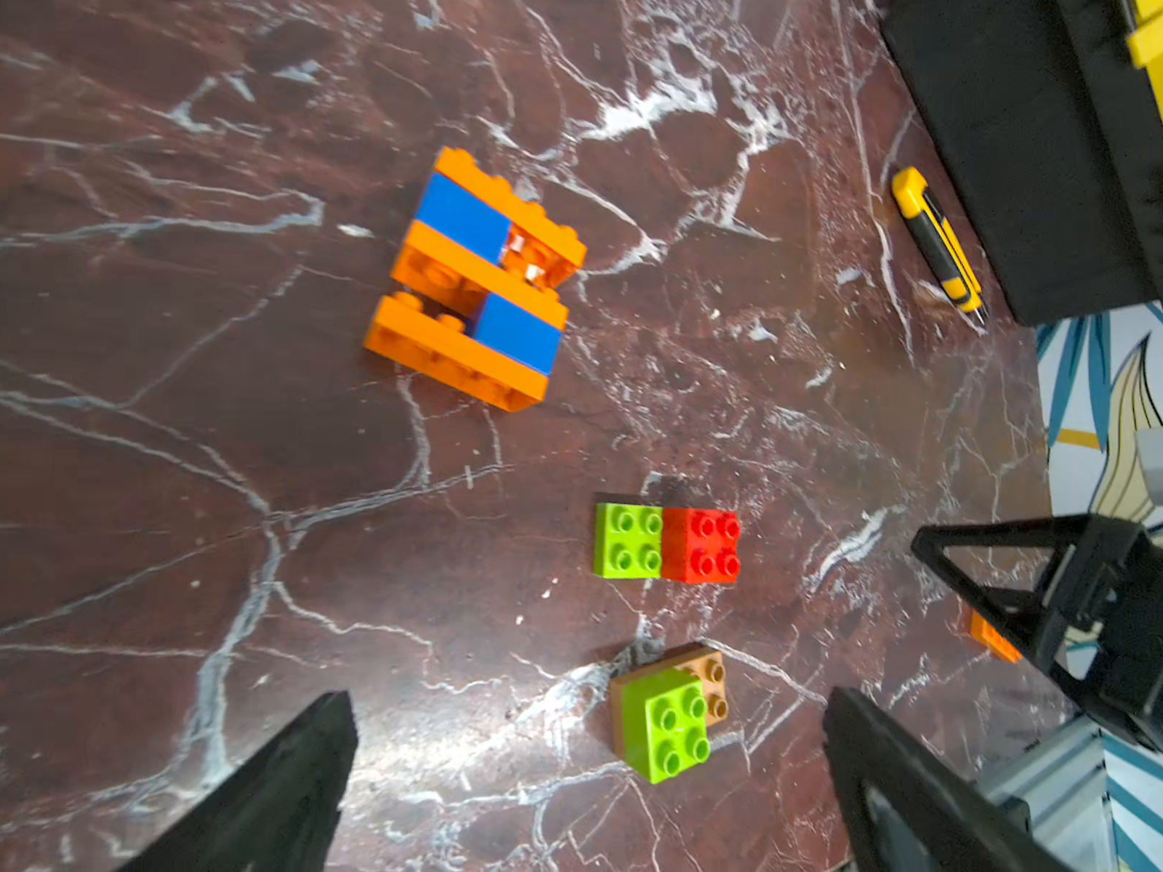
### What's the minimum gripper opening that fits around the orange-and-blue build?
Approximately 6.4 centimeters.

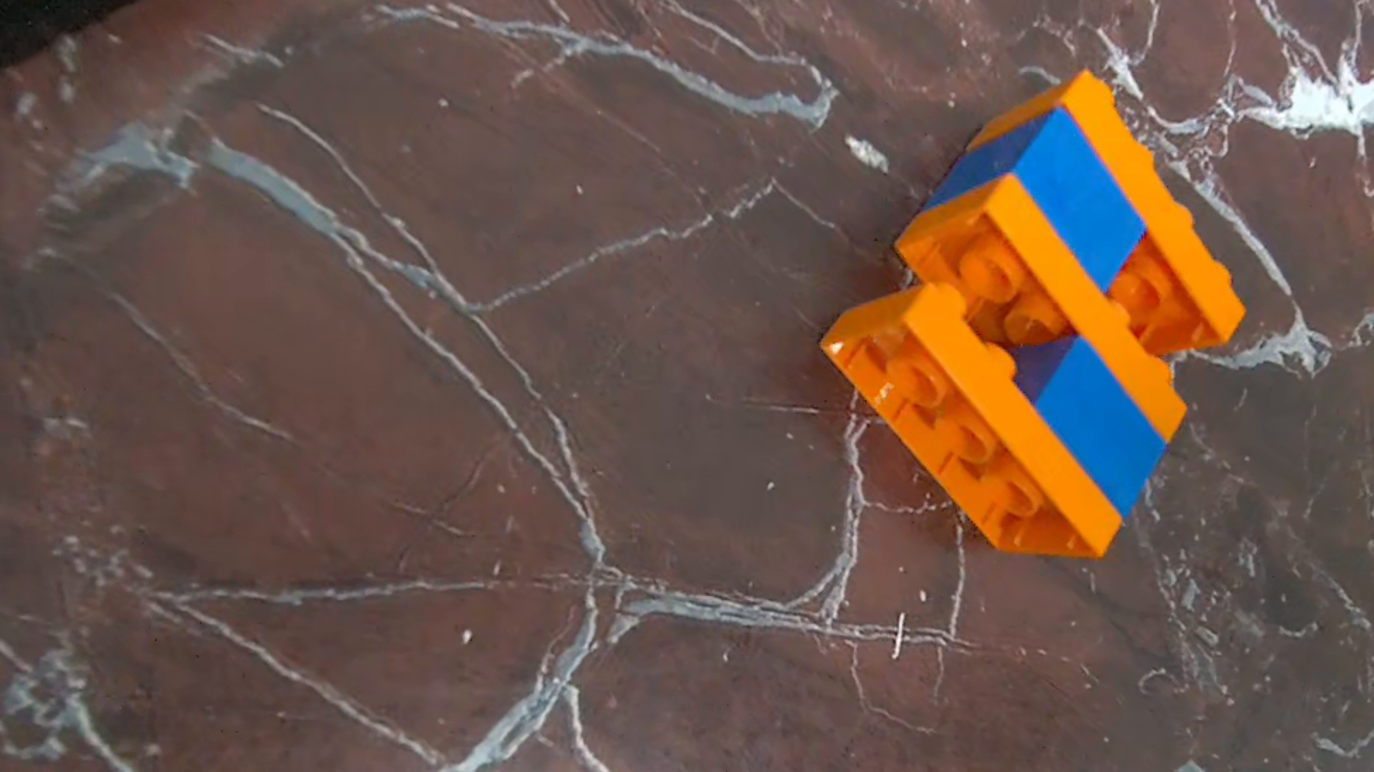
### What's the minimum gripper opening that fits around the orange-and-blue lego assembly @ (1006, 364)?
Approximately 6.8 centimeters.

